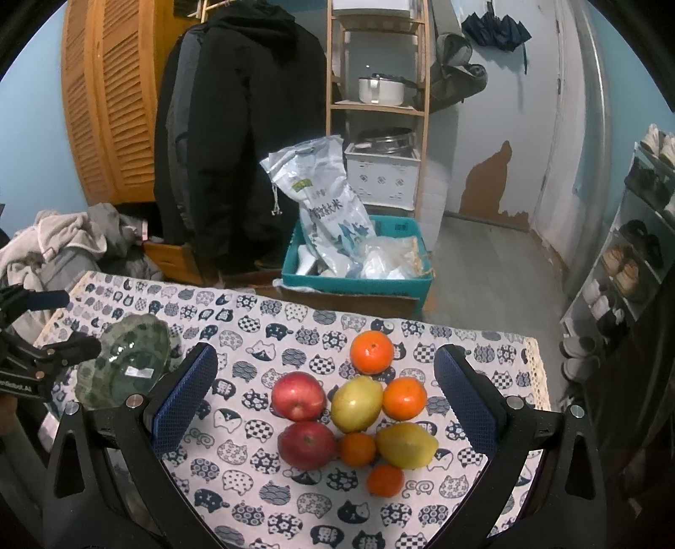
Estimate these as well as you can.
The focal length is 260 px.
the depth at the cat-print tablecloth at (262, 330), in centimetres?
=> approximately 44.7 cm
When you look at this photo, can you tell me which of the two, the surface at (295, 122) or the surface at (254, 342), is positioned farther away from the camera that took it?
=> the surface at (295, 122)
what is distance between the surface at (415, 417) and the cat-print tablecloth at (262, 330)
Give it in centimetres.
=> approximately 29.6 cm
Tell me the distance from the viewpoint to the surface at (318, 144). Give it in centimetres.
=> approximately 60.0 cm
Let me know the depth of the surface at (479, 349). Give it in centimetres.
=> approximately 37.4 cm
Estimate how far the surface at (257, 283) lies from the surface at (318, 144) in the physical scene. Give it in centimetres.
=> approximately 56.3 cm
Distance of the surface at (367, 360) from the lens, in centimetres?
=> approximately 36.1 cm
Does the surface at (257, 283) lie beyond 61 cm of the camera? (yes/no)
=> yes
